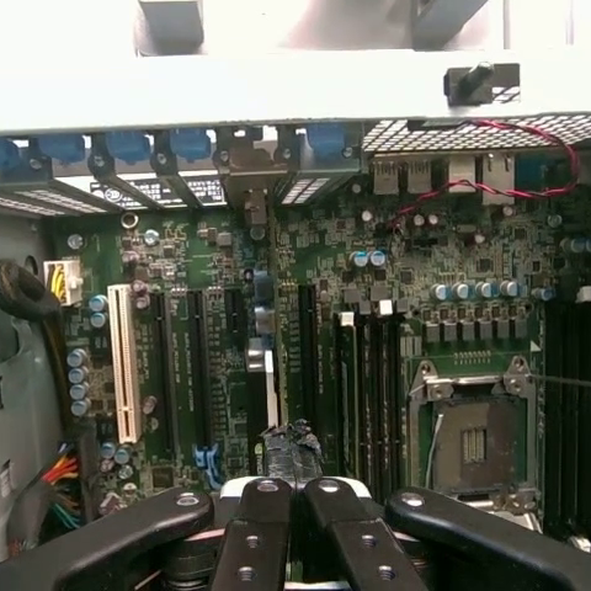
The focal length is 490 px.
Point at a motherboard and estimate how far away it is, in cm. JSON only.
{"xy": [350, 317], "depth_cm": 25.5}
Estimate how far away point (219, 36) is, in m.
0.274
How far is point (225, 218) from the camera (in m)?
0.269
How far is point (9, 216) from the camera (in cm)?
22.7
